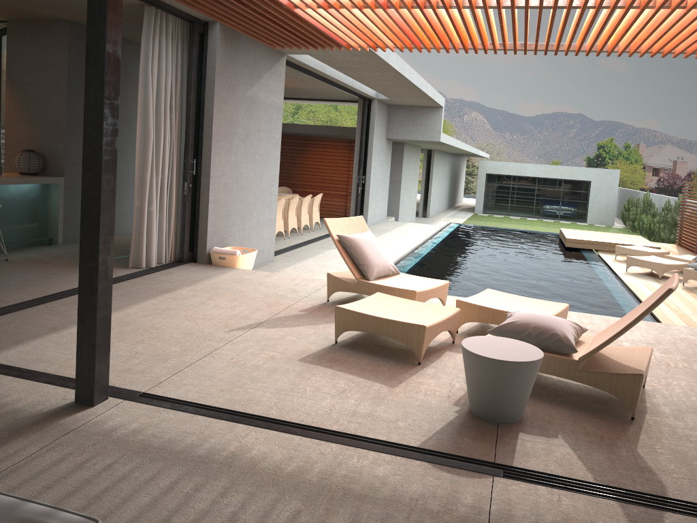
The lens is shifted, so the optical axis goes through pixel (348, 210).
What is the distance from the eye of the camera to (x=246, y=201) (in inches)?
334

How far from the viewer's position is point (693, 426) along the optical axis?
3582 millimetres

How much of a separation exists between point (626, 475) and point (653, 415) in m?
0.93

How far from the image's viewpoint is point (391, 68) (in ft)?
32.8

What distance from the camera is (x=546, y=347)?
393 cm

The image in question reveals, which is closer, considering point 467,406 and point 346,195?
point 467,406

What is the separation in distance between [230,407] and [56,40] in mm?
6454

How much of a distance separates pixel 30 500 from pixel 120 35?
229 centimetres

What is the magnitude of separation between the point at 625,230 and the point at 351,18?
996 inches

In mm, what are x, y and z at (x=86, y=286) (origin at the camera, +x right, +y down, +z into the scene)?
(-1392, 400, 3191)

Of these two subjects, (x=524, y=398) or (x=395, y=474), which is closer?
(x=395, y=474)

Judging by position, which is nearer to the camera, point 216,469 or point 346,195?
point 216,469

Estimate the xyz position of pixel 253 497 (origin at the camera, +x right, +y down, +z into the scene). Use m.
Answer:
(-0.39, 1.19, 2.49)

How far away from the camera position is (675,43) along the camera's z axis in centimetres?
598

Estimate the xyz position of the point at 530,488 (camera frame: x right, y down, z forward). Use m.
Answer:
(0.82, 1.25, 2.72)

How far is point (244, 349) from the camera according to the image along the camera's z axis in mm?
4392

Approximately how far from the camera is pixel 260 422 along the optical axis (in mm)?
3181

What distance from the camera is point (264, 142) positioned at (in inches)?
349

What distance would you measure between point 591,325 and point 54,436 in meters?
4.75

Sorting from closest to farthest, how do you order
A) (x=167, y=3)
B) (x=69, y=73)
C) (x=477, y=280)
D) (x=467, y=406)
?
(x=467, y=406) → (x=167, y=3) → (x=69, y=73) → (x=477, y=280)

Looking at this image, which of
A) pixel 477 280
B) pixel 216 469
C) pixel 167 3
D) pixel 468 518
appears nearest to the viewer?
pixel 468 518

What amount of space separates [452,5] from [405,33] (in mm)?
1112

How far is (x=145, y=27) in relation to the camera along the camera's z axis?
6649 millimetres
